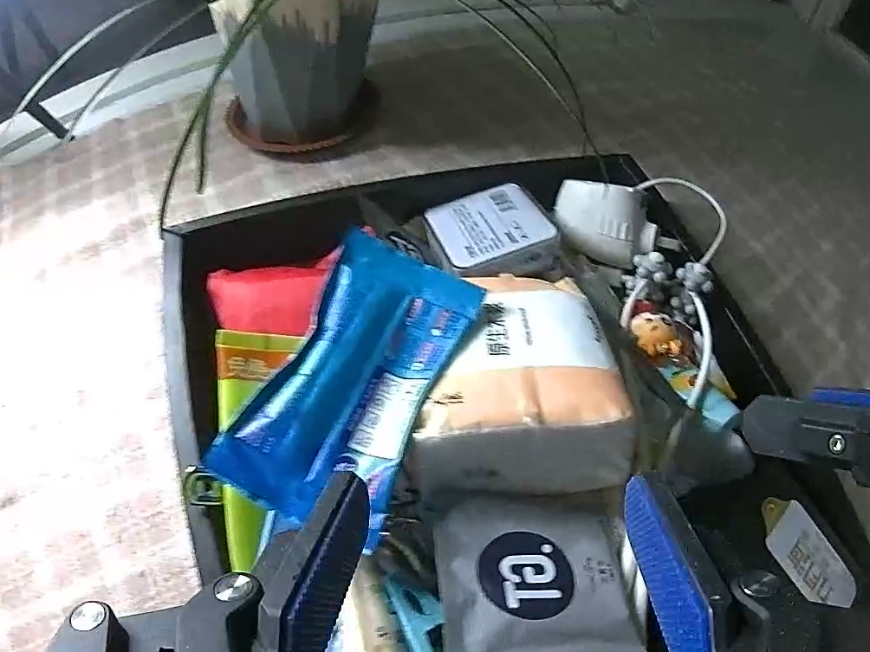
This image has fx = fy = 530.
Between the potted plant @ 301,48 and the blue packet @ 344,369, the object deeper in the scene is the potted plant.
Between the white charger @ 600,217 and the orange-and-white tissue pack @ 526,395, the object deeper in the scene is the white charger.
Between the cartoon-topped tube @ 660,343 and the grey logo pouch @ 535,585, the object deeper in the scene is the cartoon-topped tube.
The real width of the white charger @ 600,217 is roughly 5.8 centimeters.
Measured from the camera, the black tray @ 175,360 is 23.4 centimeters away.
